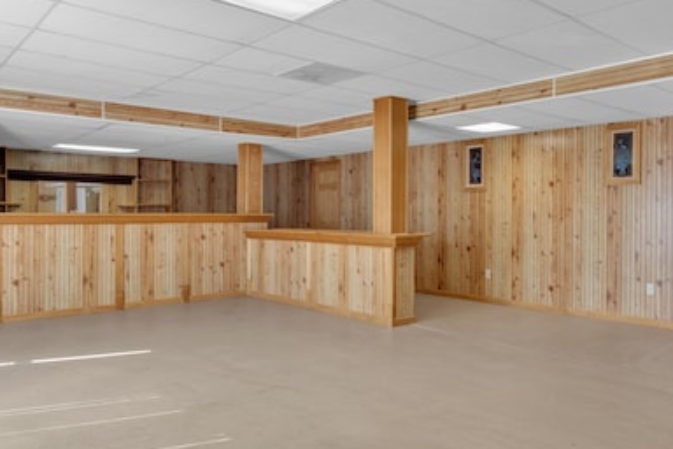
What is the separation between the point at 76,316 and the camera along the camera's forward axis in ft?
21.9

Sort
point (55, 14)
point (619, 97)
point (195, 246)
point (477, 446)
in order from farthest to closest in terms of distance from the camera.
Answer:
point (195, 246) → point (619, 97) → point (55, 14) → point (477, 446)

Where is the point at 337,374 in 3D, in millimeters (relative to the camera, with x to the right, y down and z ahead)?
(11, 1097, 4108)

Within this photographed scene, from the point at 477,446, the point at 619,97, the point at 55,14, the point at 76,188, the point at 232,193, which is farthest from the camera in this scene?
the point at 232,193

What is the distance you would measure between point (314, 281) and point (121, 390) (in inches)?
140

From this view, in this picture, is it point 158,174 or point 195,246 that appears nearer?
point 195,246

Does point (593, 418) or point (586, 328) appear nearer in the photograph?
point (593, 418)

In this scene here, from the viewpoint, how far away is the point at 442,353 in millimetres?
4756

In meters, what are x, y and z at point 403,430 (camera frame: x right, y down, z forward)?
(0.37, 1.12, 3.02)

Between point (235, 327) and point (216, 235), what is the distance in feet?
8.02

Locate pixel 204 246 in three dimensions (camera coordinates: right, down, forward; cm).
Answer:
(-185, 31, 798)

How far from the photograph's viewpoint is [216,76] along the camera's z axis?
16.7ft

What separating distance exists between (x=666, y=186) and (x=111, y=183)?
942 cm

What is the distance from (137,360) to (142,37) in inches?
97.3

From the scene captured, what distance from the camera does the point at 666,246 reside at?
5953mm

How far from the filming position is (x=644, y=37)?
12.5 feet

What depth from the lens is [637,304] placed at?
20.3 feet

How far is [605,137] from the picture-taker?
6.49 metres

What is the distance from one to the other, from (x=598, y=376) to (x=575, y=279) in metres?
2.92

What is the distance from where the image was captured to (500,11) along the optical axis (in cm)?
334

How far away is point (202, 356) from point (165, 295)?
316 cm

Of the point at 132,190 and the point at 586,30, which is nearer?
the point at 586,30

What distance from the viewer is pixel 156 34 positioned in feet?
12.9
